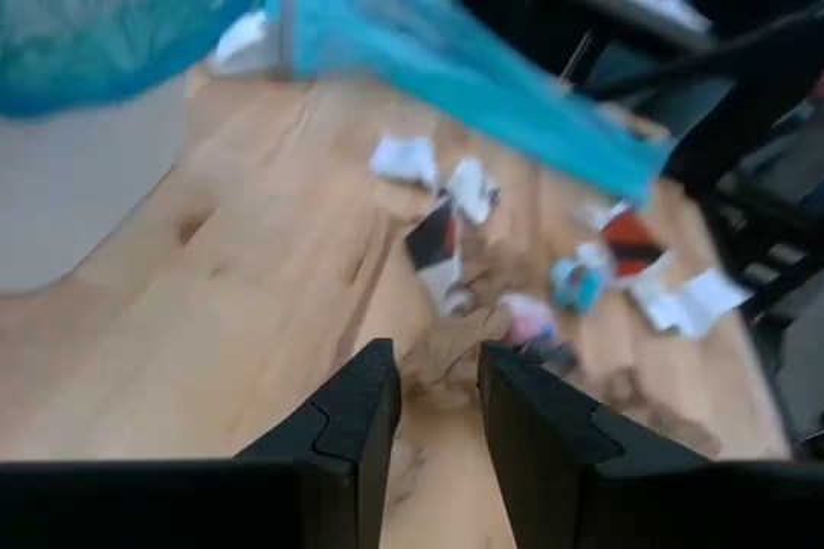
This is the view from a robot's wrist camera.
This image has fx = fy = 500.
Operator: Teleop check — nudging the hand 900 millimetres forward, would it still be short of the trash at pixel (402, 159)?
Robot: No.
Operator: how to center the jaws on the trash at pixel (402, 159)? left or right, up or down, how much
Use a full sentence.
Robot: To face the trash at pixel (402, 159) head-on, the hand should translate 4 millimetres left and 1 millimetre up.
